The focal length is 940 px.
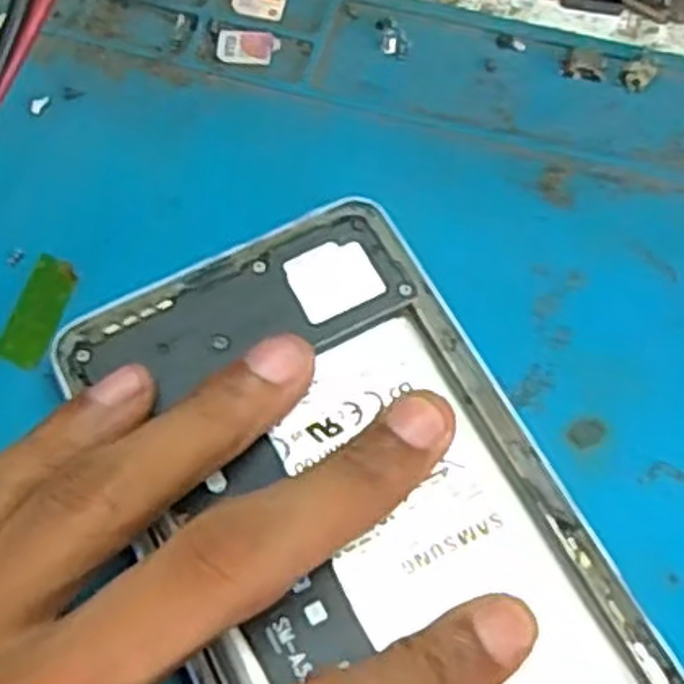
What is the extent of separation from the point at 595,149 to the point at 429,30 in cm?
4.7

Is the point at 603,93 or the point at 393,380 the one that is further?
the point at 603,93

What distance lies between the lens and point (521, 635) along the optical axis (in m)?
0.16

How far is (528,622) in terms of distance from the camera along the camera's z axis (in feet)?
0.52

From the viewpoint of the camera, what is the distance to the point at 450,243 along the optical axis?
0.640ft

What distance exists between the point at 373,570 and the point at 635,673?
46 mm

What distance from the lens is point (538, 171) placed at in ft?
0.68

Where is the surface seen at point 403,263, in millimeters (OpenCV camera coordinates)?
(12, -16, 189)

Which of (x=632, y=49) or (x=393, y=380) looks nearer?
(x=393, y=380)

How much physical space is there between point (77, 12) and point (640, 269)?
0.457 ft

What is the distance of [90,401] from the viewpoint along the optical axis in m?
0.16

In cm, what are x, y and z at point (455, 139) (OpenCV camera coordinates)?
(2.4, -4.5, 20.9)

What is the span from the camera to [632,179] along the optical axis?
8.05 inches

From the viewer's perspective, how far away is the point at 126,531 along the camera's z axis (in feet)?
0.48

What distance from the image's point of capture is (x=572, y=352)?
0.627ft

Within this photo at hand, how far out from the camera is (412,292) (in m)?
0.19

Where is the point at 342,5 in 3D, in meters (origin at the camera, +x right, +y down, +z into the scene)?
(0.000, -0.079, 0.220)

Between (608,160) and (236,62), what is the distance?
0.279ft

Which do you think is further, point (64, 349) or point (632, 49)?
point (632, 49)

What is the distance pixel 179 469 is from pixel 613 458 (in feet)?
0.27
